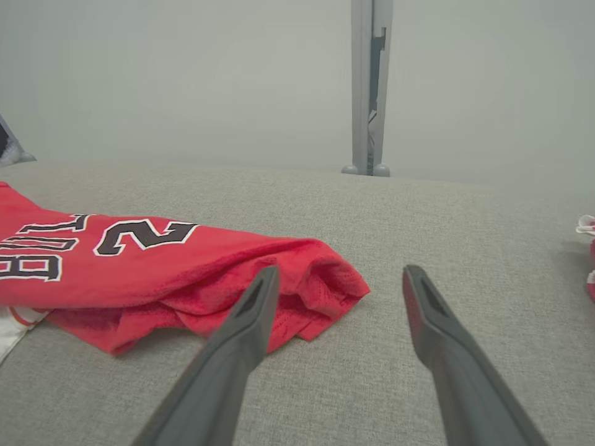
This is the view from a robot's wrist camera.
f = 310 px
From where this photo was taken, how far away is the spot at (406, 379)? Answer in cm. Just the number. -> 17.4
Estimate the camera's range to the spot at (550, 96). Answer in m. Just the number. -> 0.514
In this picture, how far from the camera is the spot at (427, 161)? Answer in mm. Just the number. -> 664
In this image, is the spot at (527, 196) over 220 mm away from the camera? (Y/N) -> Y
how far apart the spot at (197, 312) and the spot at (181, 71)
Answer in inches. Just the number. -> 26.2
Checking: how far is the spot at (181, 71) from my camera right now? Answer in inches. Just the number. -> 27.9
